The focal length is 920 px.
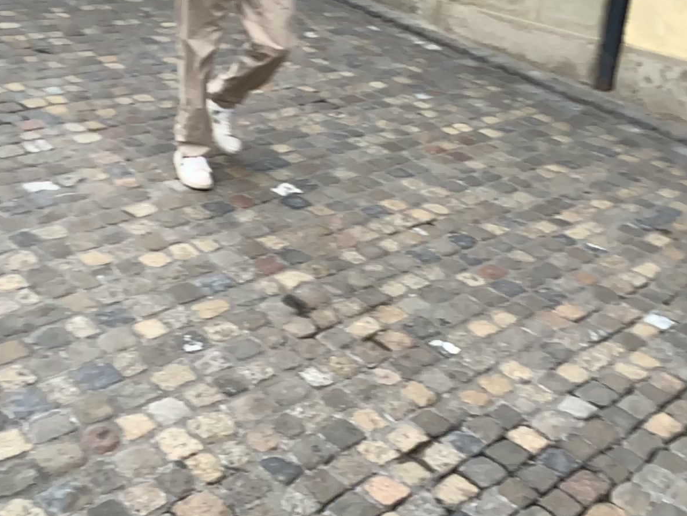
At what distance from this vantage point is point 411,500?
1998 mm

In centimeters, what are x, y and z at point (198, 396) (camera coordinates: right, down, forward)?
(-35, 33, 221)

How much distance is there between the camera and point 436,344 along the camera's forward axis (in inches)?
101

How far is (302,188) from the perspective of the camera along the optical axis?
3.37 m

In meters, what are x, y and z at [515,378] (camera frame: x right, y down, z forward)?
(0.46, 0.32, 2.46)

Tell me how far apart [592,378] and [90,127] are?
2178 millimetres

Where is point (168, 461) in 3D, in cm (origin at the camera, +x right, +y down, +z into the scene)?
(-38, 45, 199)

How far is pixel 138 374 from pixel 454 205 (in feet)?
5.16

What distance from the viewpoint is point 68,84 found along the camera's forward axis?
4.01m

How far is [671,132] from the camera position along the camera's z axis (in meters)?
4.55

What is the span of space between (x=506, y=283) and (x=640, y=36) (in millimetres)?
2224

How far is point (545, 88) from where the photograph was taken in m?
4.98

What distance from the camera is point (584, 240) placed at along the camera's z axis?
331 centimetres

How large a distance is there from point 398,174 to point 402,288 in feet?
2.96

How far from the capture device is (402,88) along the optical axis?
463 cm

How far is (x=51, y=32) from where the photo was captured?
462 centimetres

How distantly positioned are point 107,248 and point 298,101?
1.70 metres
